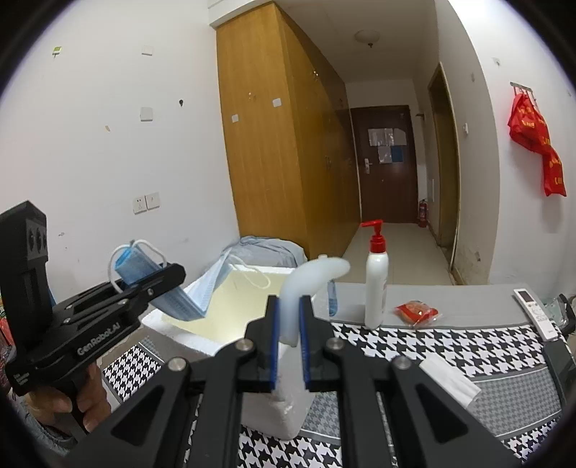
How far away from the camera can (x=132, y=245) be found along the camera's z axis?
0.472 feet

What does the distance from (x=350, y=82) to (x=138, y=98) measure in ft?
11.410

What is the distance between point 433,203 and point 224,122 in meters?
2.851

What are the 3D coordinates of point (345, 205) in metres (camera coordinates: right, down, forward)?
(0.698, -0.488, 2.625)

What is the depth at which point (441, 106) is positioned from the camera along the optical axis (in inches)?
66.55

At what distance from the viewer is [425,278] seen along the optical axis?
5.754 ft

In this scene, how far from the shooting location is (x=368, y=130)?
3170 millimetres

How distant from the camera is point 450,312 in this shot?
349mm

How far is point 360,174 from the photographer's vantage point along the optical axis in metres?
3.514

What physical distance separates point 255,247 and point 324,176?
2.914 feet

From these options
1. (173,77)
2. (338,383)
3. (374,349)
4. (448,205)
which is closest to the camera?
(338,383)

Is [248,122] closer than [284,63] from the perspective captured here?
No

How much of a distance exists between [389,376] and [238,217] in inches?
68.24

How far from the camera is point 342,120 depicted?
2628 mm

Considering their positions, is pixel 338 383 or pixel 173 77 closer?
pixel 338 383

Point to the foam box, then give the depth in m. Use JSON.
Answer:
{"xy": [230, 320], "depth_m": 0.335}

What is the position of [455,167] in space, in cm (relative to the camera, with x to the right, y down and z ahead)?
(192.6, -89.0, 188.8)

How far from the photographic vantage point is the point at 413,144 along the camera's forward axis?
2913 mm
